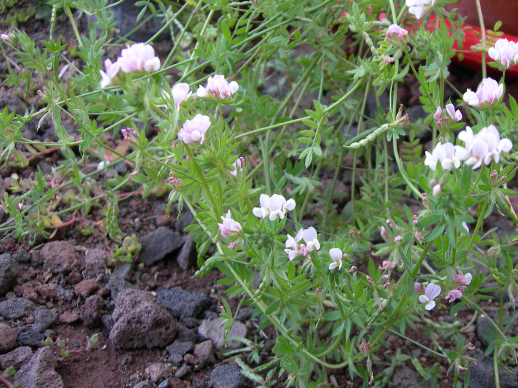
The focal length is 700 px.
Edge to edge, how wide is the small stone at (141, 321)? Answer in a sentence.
I'd put it at 1.9 inches.
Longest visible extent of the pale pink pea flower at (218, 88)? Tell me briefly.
Around 1.1 inches long.
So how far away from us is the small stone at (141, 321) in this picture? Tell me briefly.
Roughly 20.3 inches from the viewpoint.
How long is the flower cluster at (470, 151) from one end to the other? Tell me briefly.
around 1.9 inches
